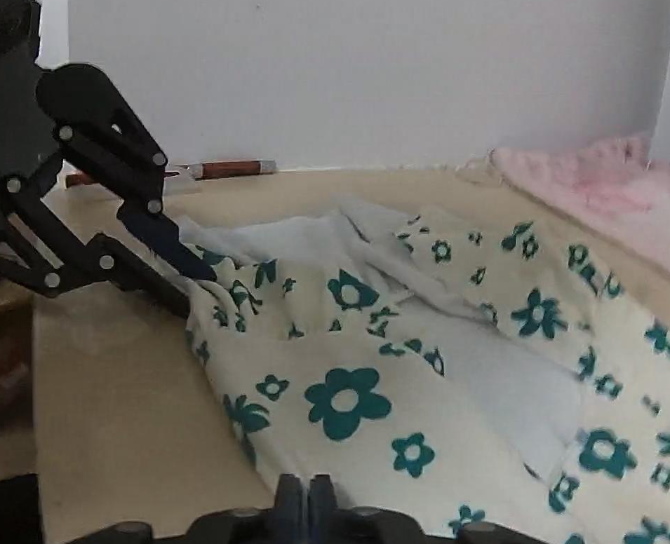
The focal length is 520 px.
I'm wondering how far the surface at (632, 219) is from the surface at (204, 462). Answer in meters. Tell me briefly.
=> The surface at (204, 462) and the surface at (632, 219) are 0.48 m apart.
Distance of the surface at (452, 35) from the lens (meters)? Tell me briefly.
=> The camera is separated from the surface at (452, 35) by 0.54 m.
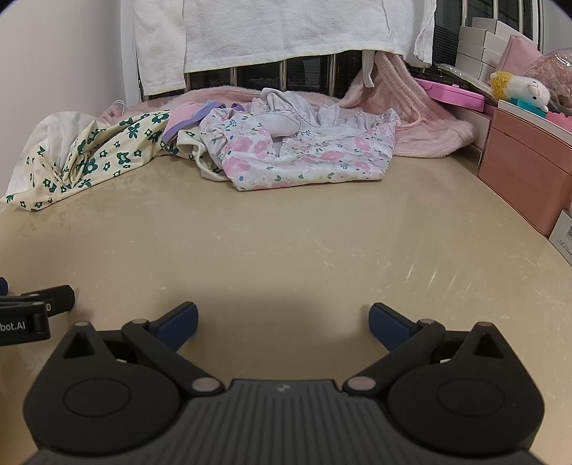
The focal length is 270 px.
I'm wondering how far the surface at (231, 367) is from the surface at (373, 232). Answer in meters. Tell me briefly.
=> The surface at (373, 232) and the surface at (231, 367) are 0.16 m apart.
Distance of the surface at (260, 29) from the lens (meters)? Tell me briefly.
=> The camera is separated from the surface at (260, 29) by 0.47 m.
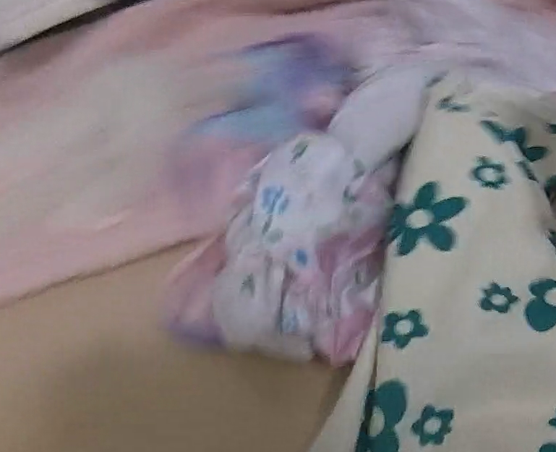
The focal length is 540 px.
I'm wondering how far the surface at (293, 389) is from the surface at (68, 144). Answer in meters. Tell me briefly.
=> The surface at (68, 144) and the surface at (293, 389) are 0.22 m apart.
Distance of the surface at (270, 75) from the lens (meters)? Tell me briefly.
=> The camera is separated from the surface at (270, 75) by 0.32 m.
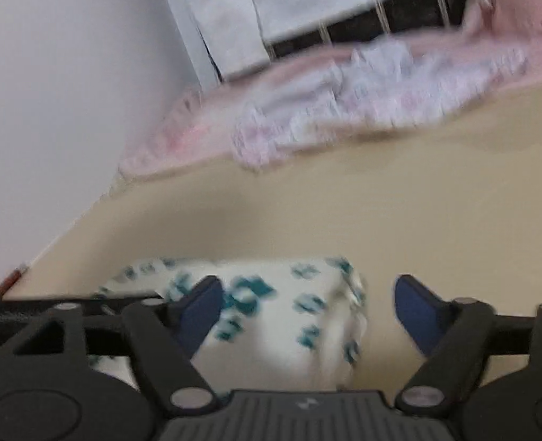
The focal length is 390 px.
I'm wondering how far the surface at (68, 325) is from the surface at (414, 19). Answer in meters. Tell me briefly.
=> The surface at (414, 19) and the surface at (68, 325) are 0.83 m apart.
Distance of the surface at (305, 7) from the lens (meters)? Tell me briefly.
=> The camera is separated from the surface at (305, 7) by 0.70 m.
